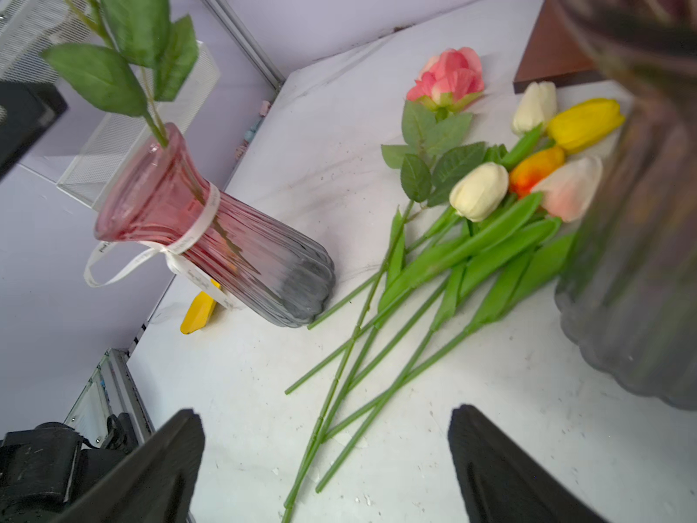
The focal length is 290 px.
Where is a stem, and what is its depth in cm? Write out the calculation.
Pixel: (419, 351)
Edge pixels: (317, 492), (434, 331)
Apparent span = sqrt((434 - 317)**2 + (492 - 331)**2) = 199 px
Physical span ~ 16.6 cm
Distance from the camera = focal length * physical span / apparent span = 290 * 16.6 / 199 = 24.2 cm
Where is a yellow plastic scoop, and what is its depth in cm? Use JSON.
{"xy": [201, 309], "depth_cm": 47.9}
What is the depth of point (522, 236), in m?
0.223
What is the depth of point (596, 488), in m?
0.167
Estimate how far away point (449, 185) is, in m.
0.295
